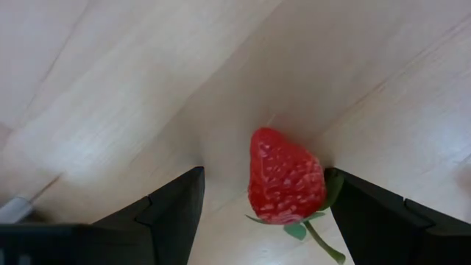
* **the red berry depth from viewpoint:** 85 millimeters.
* **the red berry width (real):** 27 millimeters.
